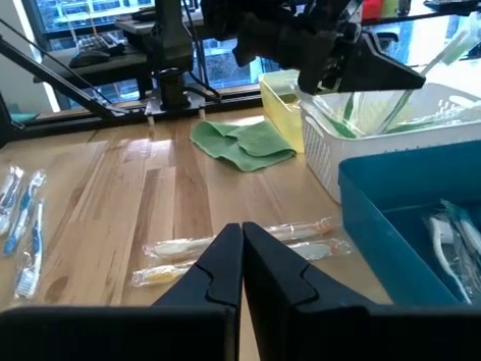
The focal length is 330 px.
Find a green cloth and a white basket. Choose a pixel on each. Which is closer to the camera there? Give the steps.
Green cloth: pixel (250, 145), depth ≈ 51.2 cm
White basket: pixel (331, 148), depth ≈ 34.0 cm
Compare the depths: 34.0 < 51.2
Answer: white basket
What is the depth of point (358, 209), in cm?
28.9
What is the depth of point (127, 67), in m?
1.017
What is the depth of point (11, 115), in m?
0.695
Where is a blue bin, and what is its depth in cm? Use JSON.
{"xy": [396, 184], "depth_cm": 33.8}
